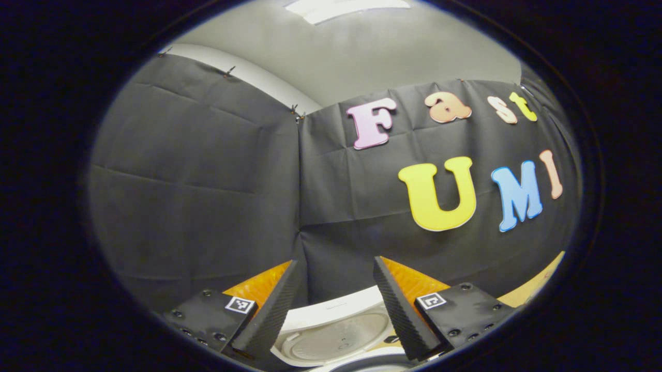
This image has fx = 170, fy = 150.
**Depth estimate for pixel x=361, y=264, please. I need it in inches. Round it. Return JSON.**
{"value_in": 26}

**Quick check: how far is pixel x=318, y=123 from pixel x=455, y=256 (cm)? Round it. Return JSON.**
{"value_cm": 120}

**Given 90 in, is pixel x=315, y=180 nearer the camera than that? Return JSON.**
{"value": true}

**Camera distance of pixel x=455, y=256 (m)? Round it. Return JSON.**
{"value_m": 0.50}

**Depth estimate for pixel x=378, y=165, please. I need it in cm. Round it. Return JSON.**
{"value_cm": 78}

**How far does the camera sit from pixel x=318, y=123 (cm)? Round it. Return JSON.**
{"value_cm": 107}

